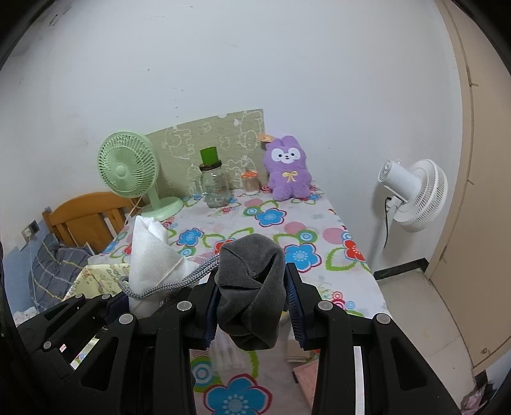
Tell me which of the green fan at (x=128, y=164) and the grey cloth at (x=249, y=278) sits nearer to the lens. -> grey cloth
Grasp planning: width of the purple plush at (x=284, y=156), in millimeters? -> 122
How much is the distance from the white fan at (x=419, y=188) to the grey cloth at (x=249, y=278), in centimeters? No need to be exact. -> 73
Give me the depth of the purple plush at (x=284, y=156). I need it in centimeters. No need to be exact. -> 59
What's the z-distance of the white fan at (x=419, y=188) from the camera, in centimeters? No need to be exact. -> 50
